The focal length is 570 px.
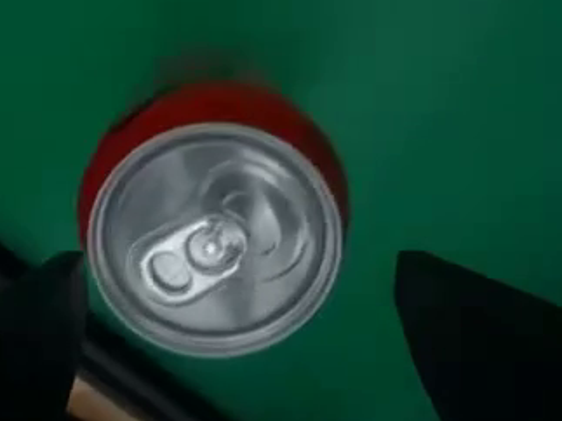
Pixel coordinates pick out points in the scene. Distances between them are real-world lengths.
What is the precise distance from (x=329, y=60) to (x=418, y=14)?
39mm

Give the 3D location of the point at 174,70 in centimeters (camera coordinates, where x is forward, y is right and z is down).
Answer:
(23.0, -4.5, -5.9)

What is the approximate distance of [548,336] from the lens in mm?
77

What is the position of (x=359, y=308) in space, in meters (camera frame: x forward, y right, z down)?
(0.282, 0.036, 0.047)

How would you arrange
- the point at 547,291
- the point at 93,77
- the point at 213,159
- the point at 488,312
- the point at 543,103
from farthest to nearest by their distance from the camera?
1. the point at 547,291
2. the point at 543,103
3. the point at 93,77
4. the point at 213,159
5. the point at 488,312

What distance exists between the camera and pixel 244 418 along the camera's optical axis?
0.982 ft

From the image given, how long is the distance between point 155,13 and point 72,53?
0.128ft

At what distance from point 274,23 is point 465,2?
0.250ft

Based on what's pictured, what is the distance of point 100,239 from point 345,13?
0.153 metres

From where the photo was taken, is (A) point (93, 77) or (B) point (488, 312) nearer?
(B) point (488, 312)

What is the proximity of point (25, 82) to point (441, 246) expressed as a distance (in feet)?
0.656

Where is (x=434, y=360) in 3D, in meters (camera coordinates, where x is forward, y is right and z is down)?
(0.100, 0.024, 0.025)

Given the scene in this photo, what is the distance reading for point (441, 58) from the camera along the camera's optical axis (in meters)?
0.242

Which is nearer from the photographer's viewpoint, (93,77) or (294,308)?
(294,308)

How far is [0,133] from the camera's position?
23.0cm

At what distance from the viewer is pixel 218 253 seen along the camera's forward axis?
12.7 centimetres

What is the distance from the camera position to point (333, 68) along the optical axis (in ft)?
0.781

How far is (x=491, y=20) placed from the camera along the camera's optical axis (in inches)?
9.41

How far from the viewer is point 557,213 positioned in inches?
10.81

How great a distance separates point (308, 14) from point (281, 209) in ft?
0.427

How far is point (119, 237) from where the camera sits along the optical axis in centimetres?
12.3

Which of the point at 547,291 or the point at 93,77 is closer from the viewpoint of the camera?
the point at 93,77

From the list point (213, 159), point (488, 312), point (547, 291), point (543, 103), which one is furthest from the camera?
point (547, 291)
